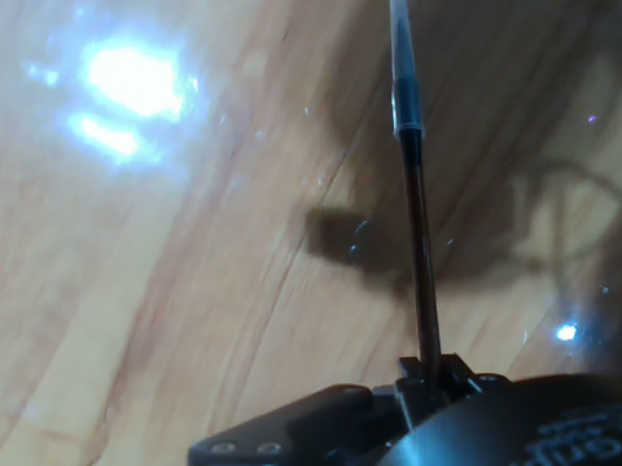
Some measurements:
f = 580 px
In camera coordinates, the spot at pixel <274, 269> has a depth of 37.0 cm.
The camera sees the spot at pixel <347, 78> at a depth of 34.6 cm.
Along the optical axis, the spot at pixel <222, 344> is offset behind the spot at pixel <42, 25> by 5.9 cm.
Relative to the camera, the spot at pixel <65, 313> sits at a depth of 36.1 cm.
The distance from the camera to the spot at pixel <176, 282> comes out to 36.5 cm.
